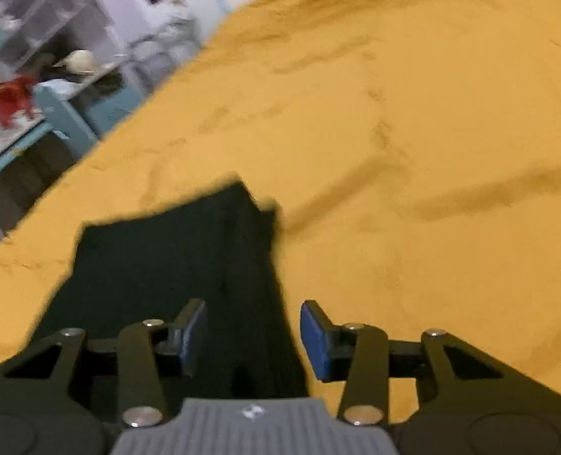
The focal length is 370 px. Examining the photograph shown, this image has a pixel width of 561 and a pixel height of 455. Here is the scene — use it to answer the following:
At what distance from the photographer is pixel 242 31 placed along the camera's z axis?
1413mm

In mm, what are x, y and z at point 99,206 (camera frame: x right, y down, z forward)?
(-322, -37, 613)

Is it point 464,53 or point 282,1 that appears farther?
point 282,1

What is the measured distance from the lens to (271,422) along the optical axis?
5.7cm

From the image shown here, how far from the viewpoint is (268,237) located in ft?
1.120

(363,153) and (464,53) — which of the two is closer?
(363,153)

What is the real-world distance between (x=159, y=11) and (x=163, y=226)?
6.977 ft

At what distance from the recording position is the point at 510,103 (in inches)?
14.46

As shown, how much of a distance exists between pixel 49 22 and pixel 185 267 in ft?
8.600

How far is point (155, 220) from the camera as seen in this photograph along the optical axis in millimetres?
445

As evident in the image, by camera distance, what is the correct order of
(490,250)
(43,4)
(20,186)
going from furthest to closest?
(20,186) > (43,4) > (490,250)

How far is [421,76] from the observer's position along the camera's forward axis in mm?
532

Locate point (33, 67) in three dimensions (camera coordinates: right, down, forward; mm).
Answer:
(-2020, -1322, 2395)

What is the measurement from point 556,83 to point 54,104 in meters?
1.459

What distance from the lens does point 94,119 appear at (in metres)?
2.056

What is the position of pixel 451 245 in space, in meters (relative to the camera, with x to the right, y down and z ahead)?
(0.133, 0.014, 0.269)

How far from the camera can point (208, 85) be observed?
1.095 metres

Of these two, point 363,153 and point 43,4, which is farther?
point 43,4

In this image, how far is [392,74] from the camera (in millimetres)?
584

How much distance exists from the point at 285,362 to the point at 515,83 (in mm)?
440

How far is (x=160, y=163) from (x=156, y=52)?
1429 mm

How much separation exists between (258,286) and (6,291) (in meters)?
0.492

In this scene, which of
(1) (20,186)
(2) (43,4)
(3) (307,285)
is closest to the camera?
(3) (307,285)
